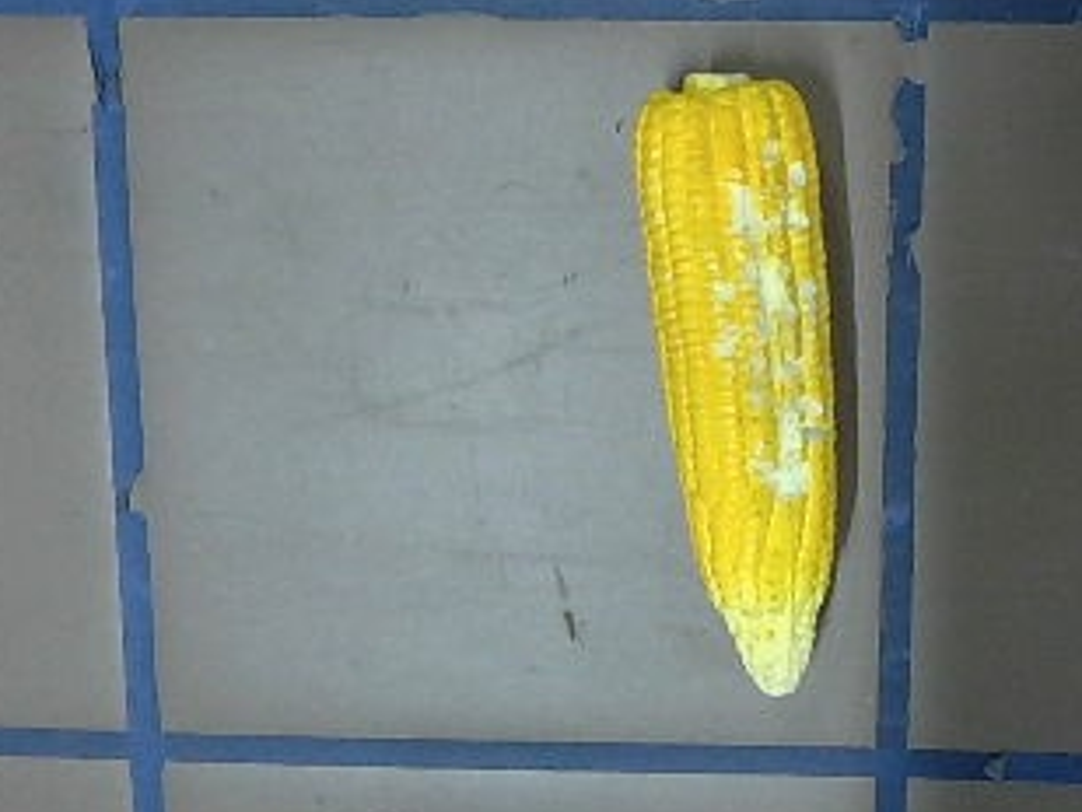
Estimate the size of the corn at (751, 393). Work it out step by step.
True span ≈ 18.7 cm
Edges: (716, 76), (784, 691)
Apparent span = √((784 − 716)² + (691 − 76)²) = 619 px
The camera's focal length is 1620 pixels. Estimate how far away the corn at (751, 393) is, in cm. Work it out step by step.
Distance from the camera = focal length × true span / apparent span = 1620 × 18.7 / 619 = 48.9 cm
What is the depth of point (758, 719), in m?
0.52
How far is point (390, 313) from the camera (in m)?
0.50
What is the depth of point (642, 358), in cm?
49.8
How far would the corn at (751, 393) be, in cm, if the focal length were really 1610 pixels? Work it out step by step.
Distance from the camera = focal length × true span / apparent span = 1610 × 18.7 / 619 = 48.6 cm
